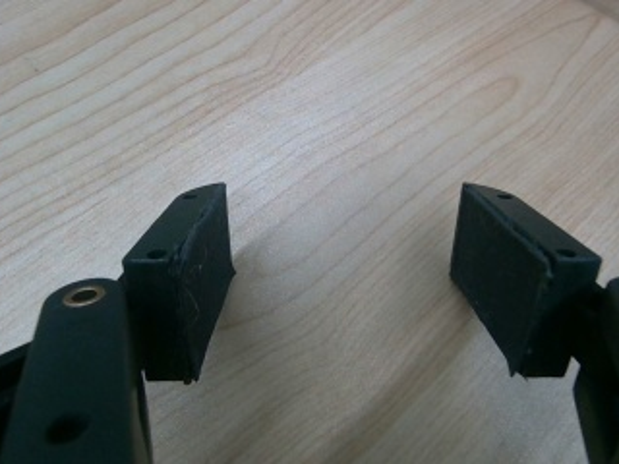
How much distance separates the camera from point <513, 89>? No need to be exact. roughly 133mm
Give me the depth of point <271, 55>. No need to be exact. roughly 139mm
Would you say point <29, 93> sits under 100mm away from the camera? (yes/no) no
